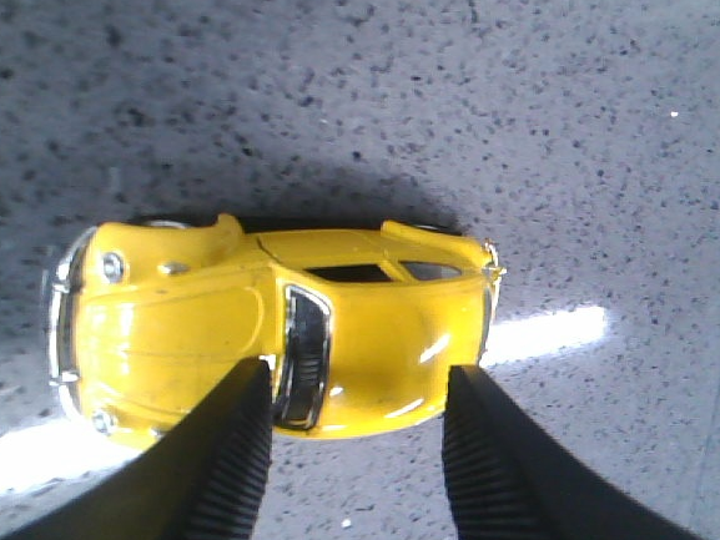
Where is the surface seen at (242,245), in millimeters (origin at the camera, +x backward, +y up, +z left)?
(-126, 5, 24)

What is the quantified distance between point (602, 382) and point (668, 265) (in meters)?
0.050

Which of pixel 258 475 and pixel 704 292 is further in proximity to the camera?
pixel 704 292

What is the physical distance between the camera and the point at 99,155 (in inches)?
4.73

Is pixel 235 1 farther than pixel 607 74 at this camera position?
No

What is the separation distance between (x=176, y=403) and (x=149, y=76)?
0.210 ft

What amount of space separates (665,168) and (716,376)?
0.119 m

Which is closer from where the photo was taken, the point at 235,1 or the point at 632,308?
the point at 235,1

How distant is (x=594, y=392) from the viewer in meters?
0.233

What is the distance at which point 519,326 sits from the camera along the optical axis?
200 mm

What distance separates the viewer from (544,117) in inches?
7.00

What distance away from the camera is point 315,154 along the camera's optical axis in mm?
145

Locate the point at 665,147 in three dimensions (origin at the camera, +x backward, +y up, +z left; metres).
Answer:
(-0.211, 0.042, -0.104)

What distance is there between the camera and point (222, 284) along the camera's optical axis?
11.9 centimetres

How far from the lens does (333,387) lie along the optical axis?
0.124 meters

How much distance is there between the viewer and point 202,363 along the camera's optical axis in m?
0.118

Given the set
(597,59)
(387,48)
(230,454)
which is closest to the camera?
(230,454)

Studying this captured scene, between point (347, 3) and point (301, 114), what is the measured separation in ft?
0.087

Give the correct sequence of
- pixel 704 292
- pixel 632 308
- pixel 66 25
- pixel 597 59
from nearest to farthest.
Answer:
pixel 66 25
pixel 597 59
pixel 632 308
pixel 704 292

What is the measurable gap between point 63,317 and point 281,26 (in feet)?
0.246

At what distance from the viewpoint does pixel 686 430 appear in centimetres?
28.2

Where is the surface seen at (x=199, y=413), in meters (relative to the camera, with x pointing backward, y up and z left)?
(-0.092, -0.021, 0.024)

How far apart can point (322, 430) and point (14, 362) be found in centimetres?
6.3
